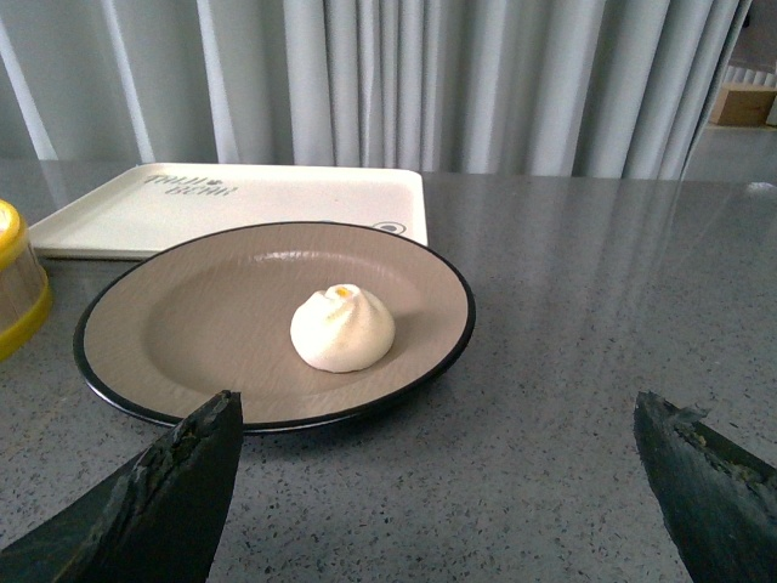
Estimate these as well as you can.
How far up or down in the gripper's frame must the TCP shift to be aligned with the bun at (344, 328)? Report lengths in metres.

The gripper should go 0.072 metres down.

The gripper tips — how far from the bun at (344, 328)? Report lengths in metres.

It measures 0.157 metres.

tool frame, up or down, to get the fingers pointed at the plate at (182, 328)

Go down.

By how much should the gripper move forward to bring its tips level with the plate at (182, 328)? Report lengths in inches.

6.7 inches forward.

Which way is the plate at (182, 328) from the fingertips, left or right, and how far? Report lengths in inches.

Probably 5.3 inches to the left.

